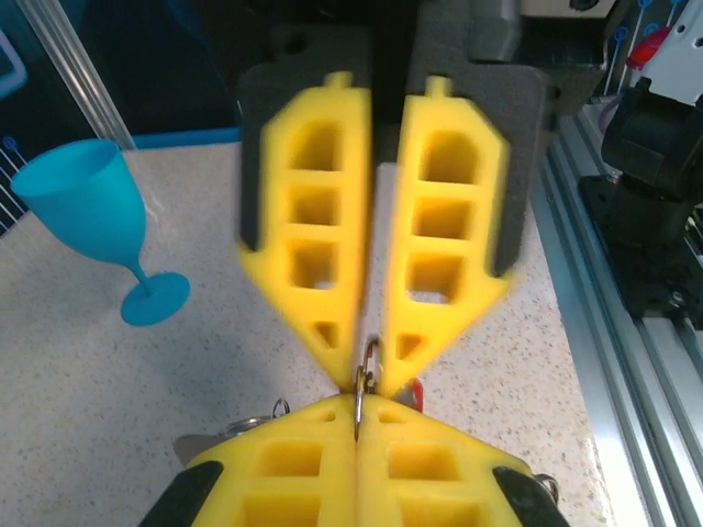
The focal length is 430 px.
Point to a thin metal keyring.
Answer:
(359, 399)

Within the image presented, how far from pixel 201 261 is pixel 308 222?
0.43 metres

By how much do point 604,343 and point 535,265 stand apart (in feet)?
0.31

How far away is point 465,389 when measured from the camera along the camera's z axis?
338 mm

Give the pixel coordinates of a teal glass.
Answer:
(93, 214)

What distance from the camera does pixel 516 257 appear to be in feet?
0.27

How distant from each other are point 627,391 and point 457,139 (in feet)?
1.10

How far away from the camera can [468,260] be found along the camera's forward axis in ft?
0.27

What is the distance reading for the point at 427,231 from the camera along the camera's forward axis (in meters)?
0.09

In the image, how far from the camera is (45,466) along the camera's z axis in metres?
0.34

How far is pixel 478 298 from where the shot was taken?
0.273ft

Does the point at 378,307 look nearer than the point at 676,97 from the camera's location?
No

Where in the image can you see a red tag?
[414, 393]

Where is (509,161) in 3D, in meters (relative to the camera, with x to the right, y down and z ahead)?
(0.030, -0.019, 0.081)

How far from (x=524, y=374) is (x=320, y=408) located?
0.986 feet

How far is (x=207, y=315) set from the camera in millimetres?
433

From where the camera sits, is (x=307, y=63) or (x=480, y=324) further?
(x=480, y=324)

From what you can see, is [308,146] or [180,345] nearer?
[308,146]

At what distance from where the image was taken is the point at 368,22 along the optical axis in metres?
0.09

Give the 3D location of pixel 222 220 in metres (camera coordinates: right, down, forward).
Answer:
(-0.165, -0.055, 0.547)
